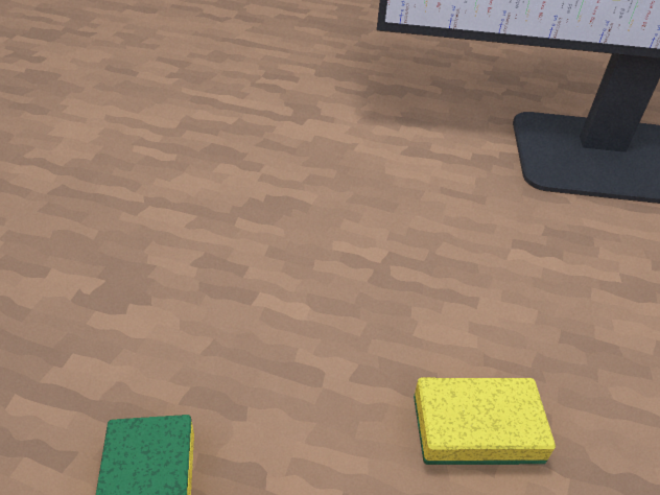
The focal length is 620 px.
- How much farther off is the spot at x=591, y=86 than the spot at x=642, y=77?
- about 0.214 meters
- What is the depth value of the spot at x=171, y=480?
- about 0.440 meters
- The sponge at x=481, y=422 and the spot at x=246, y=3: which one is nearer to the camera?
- the sponge at x=481, y=422
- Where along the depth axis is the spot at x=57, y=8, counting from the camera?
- about 1.045 meters
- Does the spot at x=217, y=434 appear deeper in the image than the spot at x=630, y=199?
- no
